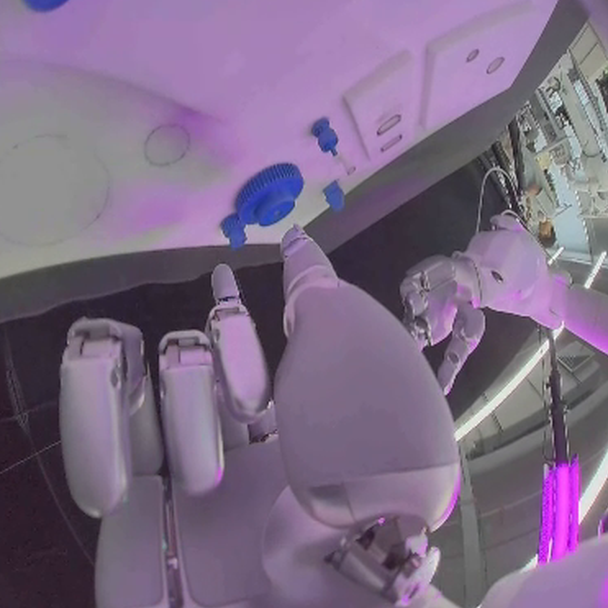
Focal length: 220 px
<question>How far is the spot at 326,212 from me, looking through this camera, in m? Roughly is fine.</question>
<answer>0.33 m</answer>
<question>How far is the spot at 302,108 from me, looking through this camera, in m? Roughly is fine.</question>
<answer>0.11 m</answer>
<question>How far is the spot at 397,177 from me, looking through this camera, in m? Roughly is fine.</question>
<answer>0.34 m</answer>
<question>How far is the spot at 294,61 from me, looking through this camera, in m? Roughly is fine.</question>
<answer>0.07 m</answer>
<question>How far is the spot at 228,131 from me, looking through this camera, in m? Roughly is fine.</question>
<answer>0.10 m</answer>
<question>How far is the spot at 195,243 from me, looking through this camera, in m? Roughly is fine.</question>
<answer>0.19 m</answer>
